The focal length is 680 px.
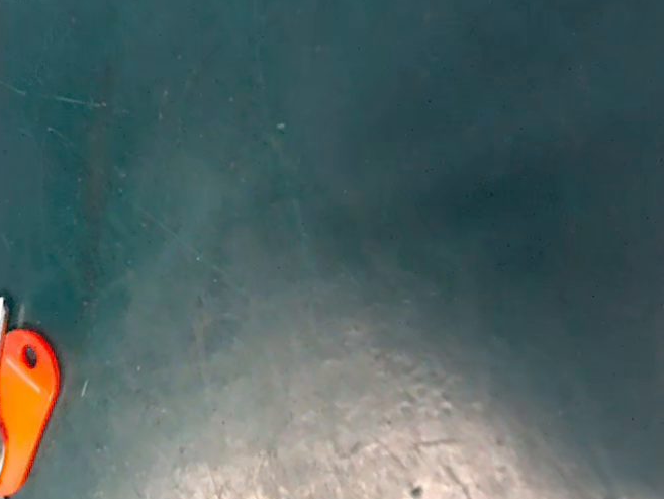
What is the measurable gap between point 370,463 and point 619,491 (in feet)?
0.146

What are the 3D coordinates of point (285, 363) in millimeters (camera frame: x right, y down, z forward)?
(-12, 23, 154)

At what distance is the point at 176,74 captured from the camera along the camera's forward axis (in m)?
0.150

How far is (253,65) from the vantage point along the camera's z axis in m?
0.145

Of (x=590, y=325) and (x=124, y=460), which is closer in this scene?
(x=590, y=325)

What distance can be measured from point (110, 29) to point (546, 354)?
4.45 inches

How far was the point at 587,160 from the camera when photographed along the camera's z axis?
5.23 inches

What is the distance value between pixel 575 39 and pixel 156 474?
12.8 centimetres

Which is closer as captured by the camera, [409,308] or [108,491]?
[409,308]

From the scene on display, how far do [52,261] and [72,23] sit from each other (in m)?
0.057

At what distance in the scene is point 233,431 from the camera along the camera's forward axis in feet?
0.527

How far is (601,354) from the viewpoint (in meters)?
0.138

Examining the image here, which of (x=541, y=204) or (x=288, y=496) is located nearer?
(x=541, y=204)

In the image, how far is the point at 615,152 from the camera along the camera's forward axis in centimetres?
13.2

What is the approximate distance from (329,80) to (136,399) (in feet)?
0.284

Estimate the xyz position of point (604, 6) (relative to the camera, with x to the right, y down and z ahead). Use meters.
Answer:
(0.044, -0.039, 0.128)

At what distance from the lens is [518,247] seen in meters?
0.138

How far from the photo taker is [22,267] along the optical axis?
17.1 cm

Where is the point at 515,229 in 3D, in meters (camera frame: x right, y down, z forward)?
(0.032, -0.004, 0.138)

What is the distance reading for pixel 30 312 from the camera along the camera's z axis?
172 mm

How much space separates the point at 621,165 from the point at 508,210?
1.9 cm
